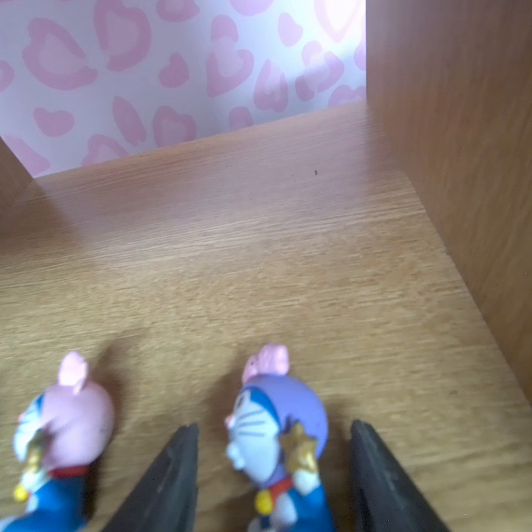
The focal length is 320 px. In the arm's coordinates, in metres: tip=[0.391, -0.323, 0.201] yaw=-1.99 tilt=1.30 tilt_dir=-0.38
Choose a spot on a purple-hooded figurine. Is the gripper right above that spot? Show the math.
Purple-hooded figurine: at (279, 434)
Spot straight below the gripper: (273, 439)
Offset right in the picture ≈ 0.004 m
Offset up in the picture ≈ -0.004 m
Picture right, in the arm's axes = (cos(yaw), sin(yaw)) = (cos(-1.99), sin(-1.99)) = (-0.407, -0.913)
Picture up, in the arm's axes = (-sin(yaw), cos(yaw)) = (0.913, -0.407)
Move = offset right × picture right + offset up × picture up = 0.004 × (-0.407, -0.913) + (-0.004) × (0.913, -0.407) = (-0.005, -0.002) m
Target = tip + move = (0.391, -0.323) + (-0.005, -0.002) = (0.386, -0.325) m
Length of the move = √((-0.005)² + (-0.002)²) = 0.005 m
Lined up (within 0.02 m)? 0.005 < 0.02, so yes
